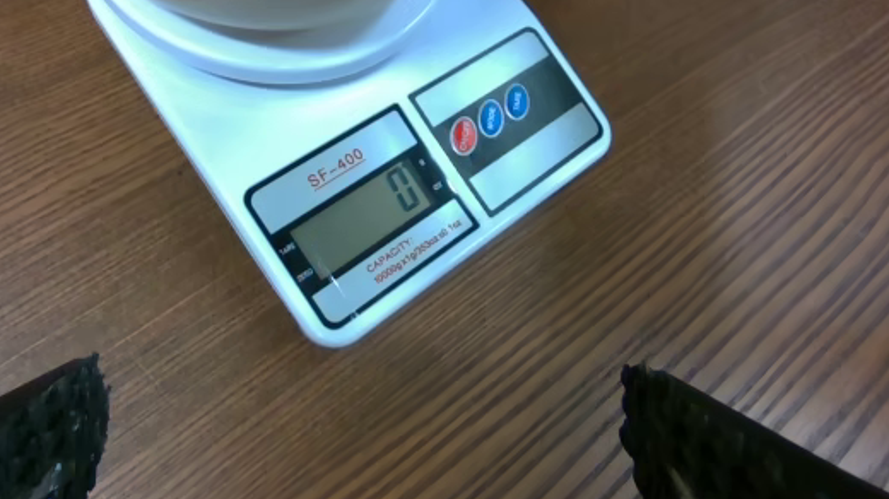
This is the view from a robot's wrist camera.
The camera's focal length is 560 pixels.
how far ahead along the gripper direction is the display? Roughly 0.108 m
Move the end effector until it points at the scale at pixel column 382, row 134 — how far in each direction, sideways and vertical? Right: 0.002 m; up: 0.003 m
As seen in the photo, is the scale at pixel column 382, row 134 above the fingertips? Yes
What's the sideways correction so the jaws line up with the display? Right: 0.004 m
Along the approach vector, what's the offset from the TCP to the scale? Roughly 0.124 m
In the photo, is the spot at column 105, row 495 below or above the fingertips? Below
